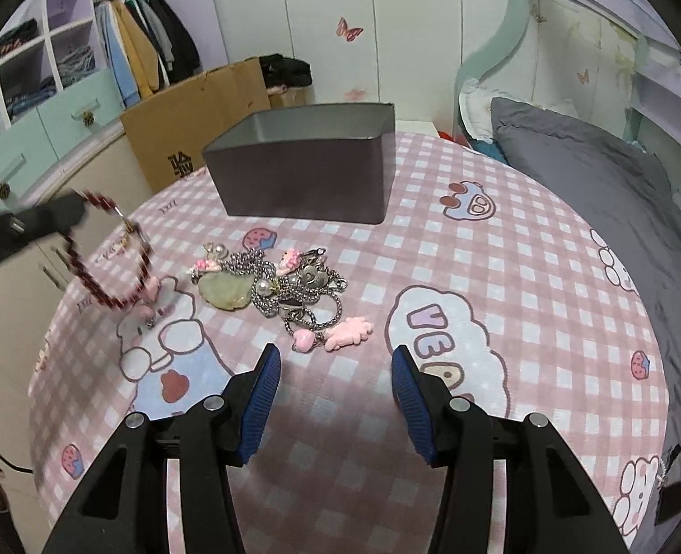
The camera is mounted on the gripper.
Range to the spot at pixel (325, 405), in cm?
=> 12.1 cm
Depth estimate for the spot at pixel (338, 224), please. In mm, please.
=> 206 mm
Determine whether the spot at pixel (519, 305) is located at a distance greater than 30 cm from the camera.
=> no
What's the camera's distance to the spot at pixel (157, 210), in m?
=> 0.265 m
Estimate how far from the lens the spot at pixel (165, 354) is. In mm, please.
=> 144 mm
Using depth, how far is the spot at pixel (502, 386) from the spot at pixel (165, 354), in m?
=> 0.192 m
